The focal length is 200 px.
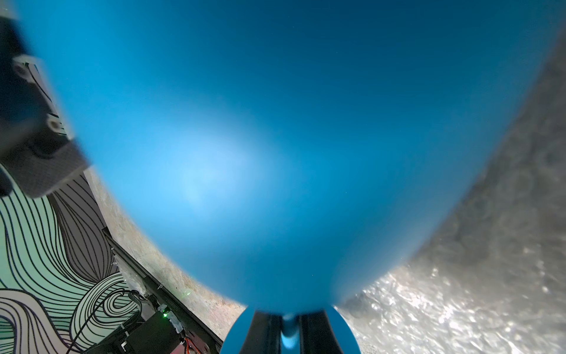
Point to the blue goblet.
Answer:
(275, 152)

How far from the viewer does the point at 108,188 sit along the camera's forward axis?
0.346 meters

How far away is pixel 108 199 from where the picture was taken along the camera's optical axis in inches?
14.49

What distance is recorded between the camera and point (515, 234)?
0.223 feet

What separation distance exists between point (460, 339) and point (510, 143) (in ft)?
0.278

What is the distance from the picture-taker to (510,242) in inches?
2.73

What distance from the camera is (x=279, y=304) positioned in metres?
0.066

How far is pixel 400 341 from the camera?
0.108 m

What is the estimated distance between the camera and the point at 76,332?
0.480 meters

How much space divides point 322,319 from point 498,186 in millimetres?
72

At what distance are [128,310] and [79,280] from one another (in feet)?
0.505

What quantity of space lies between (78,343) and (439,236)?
788 mm

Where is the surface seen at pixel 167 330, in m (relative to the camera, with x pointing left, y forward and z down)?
(0.187, 0.306, 0.224)

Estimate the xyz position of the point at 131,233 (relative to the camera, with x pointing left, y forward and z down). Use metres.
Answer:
(0.278, 0.351, 0.096)

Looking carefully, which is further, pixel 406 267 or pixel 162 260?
pixel 162 260

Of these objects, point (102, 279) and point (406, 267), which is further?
point (102, 279)

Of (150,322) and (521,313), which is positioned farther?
(150,322)

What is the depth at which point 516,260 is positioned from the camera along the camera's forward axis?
70 millimetres
